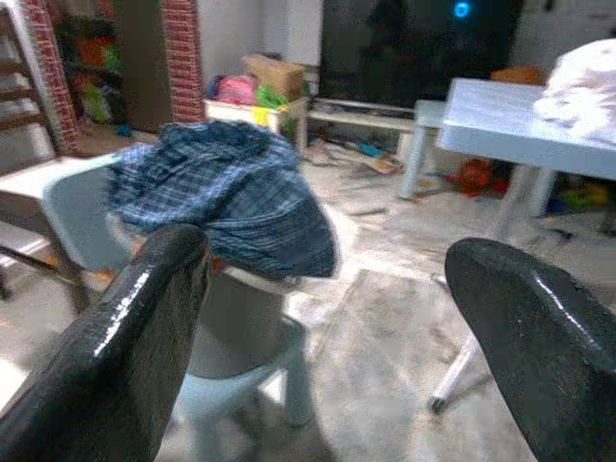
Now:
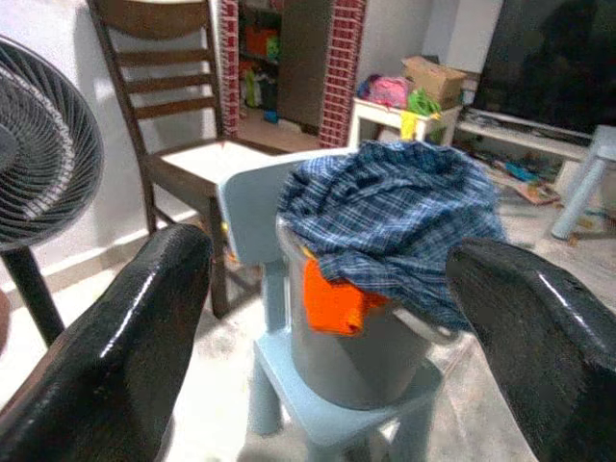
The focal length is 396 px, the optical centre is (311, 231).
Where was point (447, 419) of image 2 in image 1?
[329, 371]
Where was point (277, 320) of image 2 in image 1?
hidden
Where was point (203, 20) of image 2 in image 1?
[6, 31]
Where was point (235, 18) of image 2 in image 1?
[48, 28]
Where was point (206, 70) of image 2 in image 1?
[23, 83]
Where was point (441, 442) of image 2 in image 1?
[326, 389]
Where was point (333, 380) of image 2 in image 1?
[200, 356]
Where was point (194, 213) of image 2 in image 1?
[46, 240]
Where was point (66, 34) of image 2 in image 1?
out of view
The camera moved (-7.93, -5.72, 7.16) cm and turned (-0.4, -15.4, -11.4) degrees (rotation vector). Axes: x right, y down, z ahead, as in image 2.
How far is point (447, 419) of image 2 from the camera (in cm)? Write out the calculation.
Same point in image 1: (329, 371)
Lens distortion: small
Without the rotation = (329, 371) rotated by (0.4, 15.4, 11.4) degrees = (409, 385)
Disparity in x = 409 - 447 = -38 px
Pixels from centre = 409 - 311 = 98 px
Depth = (focal length × move right - pixels from centre × move ahead) / disparity = (396 × (-7.93) - 98 × 7.16) / (-38) = (-3140.28 - 701.68) / (-38) = -3841.96 / (-38) = 101.1 cm
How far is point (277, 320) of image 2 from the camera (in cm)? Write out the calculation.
Same point in image 1: hidden, so can't triangulate
Depth by eye ≈ 81.9 cm
